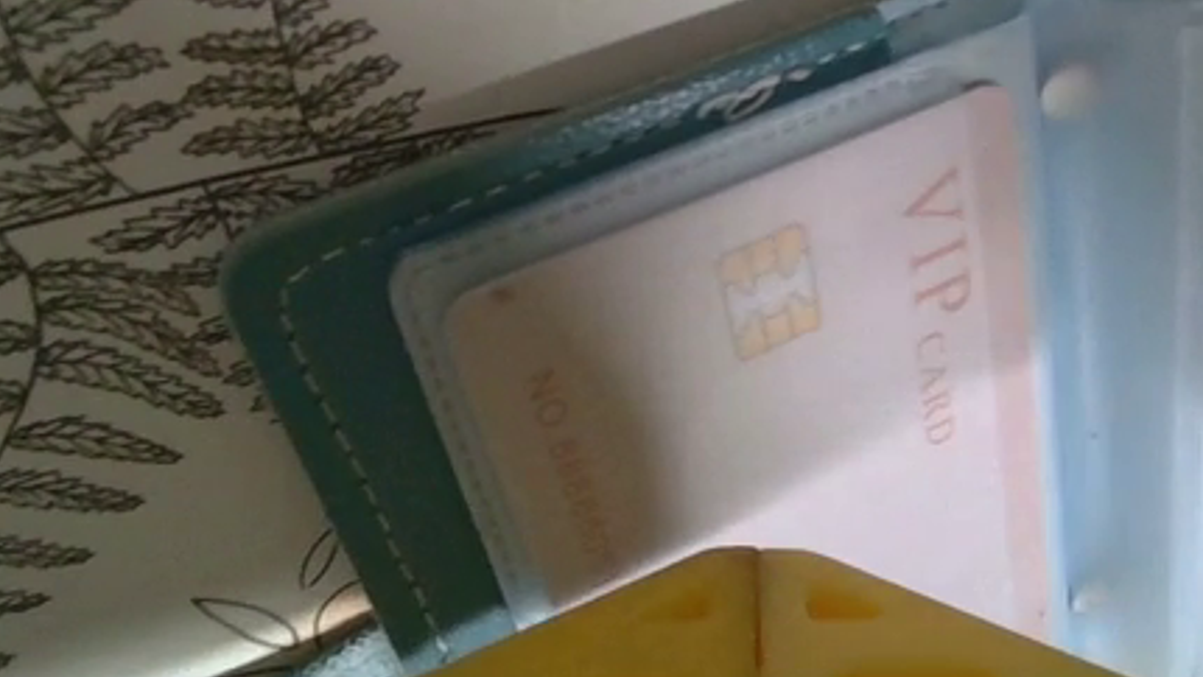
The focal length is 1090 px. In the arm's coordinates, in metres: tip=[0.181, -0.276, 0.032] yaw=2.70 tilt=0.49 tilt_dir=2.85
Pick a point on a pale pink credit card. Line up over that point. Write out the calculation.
Pale pink credit card: at (787, 365)
Where the gripper would land: (700, 525)
Error right in the picture: about 0.009 m
Error up in the picture: about 0.015 m
Picture right, in the arm's axes = (cos(yaw), sin(yaw)) = (cos(2.70), sin(2.70)) = (-0.904, 0.427)
Picture up, in the arm's axes = (-sin(yaw), cos(yaw)) = (-0.427, -0.904)
Move = error right * picture right + error up * picture up = 0.009 * (-0.904, 0.427) + 0.015 * (-0.427, -0.904) = (-0.015, -0.010) m
Goal = tip + move = (0.181, -0.276) + (-0.015, -0.010) = (0.166, -0.286) m
Distance to move = sqrt((-0.015)^2 + (-0.010)^2) = 0.018 m
Already lined up (within 0.02 m)? 0.018 < 0.02, so yes
